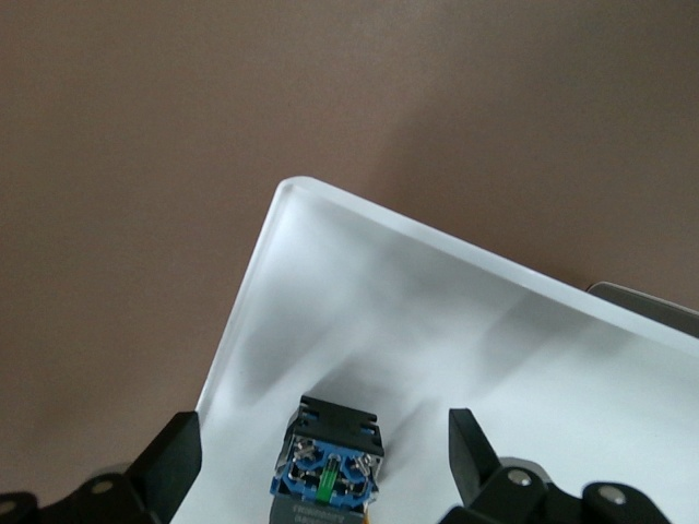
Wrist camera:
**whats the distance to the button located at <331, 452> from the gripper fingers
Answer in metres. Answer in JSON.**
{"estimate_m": 0.013}

